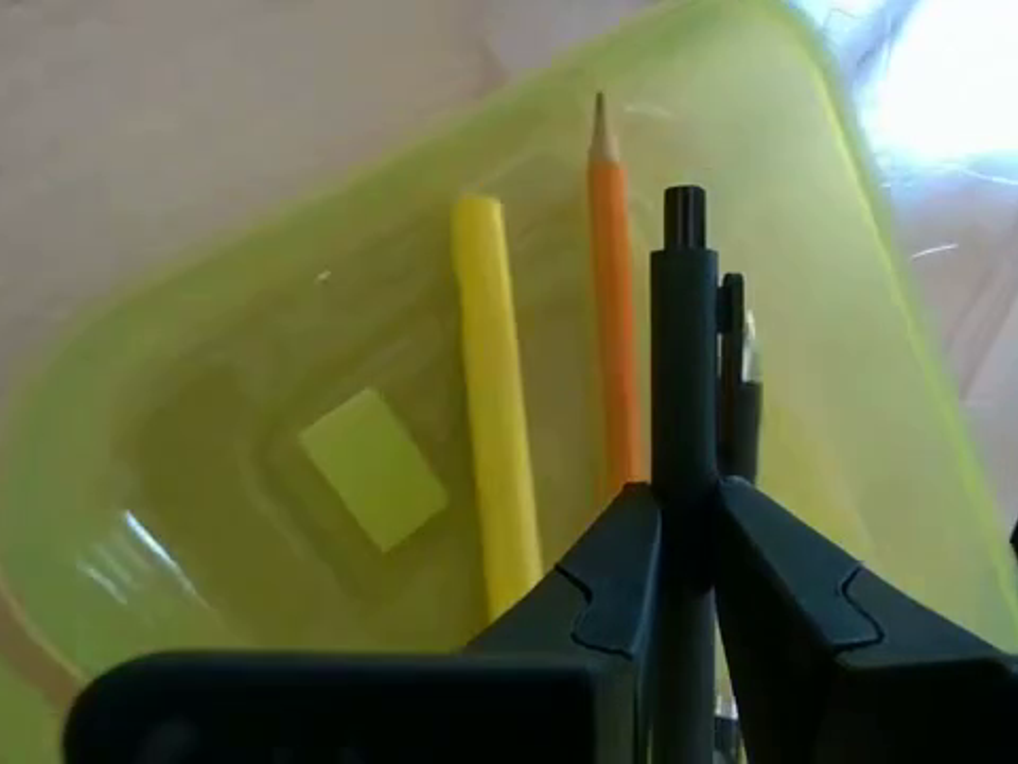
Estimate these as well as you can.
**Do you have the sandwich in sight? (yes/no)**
no

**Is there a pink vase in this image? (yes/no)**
no

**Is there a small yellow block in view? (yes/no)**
yes

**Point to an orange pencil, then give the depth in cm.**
(611,319), 14.1 cm

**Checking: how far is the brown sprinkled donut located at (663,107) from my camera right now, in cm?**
I can't answer that: there isn't a brown sprinkled donut in the photo.

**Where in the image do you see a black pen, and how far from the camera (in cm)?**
(681,319), 9.5 cm

